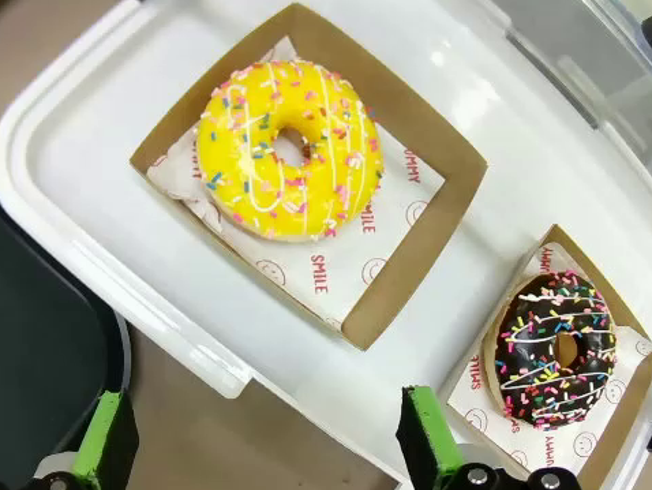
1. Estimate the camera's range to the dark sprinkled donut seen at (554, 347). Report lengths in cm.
25.4 centimetres
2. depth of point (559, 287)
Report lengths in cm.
25.8 centimetres
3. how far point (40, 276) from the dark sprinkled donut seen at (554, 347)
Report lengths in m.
0.278 metres
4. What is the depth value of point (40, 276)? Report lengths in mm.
219 millimetres
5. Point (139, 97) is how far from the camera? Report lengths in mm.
242 millimetres
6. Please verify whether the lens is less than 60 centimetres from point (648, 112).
yes
